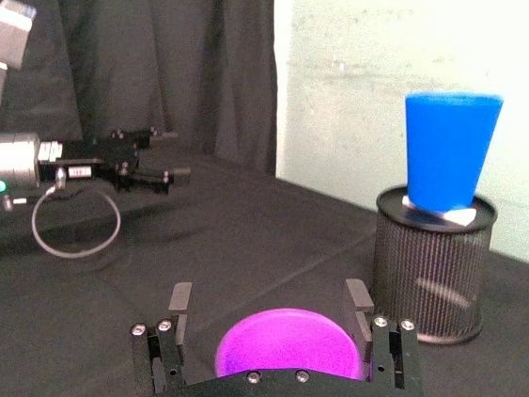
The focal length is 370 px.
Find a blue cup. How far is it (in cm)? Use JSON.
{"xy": [451, 125], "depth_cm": 24.5}
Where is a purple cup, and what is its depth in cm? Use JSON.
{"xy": [275, 339], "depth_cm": 19.8}
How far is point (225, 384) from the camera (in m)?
0.10
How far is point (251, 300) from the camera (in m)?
0.34
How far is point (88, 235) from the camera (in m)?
0.47
